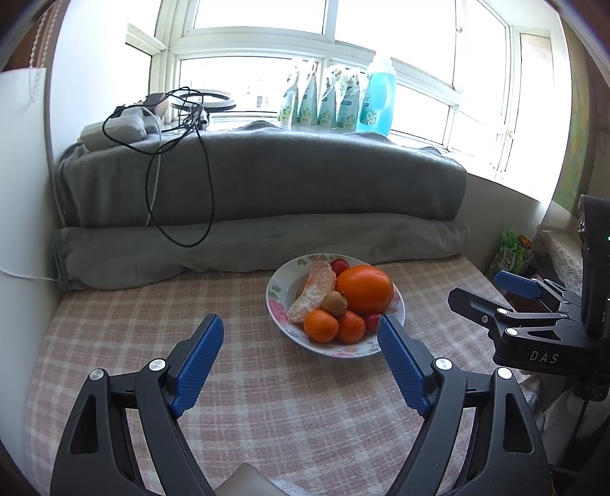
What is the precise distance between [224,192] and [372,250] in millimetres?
262

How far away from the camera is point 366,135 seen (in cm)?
40.0

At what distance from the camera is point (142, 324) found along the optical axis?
246 millimetres

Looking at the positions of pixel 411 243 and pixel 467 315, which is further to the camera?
pixel 411 243

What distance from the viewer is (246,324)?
0.28 m

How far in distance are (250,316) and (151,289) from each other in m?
0.16

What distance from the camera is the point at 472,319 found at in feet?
0.41

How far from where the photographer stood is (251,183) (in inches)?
12.94

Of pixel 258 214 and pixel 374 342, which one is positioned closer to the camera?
pixel 374 342

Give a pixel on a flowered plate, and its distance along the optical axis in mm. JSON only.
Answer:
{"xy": [280, 282], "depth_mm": 308}

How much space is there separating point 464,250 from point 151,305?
614mm

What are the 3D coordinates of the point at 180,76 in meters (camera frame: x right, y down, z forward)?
(-0.536, -0.791, 0.721)

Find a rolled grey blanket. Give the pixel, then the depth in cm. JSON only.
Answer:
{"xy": [263, 244], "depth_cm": 33.4}

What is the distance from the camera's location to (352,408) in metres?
0.20

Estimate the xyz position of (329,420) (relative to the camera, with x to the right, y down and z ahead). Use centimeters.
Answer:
(2.8, 16.2, 18.4)

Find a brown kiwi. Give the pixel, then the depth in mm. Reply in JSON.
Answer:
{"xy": [334, 303], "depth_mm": 242}

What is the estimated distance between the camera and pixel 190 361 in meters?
0.07

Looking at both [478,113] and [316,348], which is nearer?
[316,348]

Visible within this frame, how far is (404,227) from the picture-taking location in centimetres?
40.5

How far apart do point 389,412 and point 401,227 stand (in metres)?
0.32
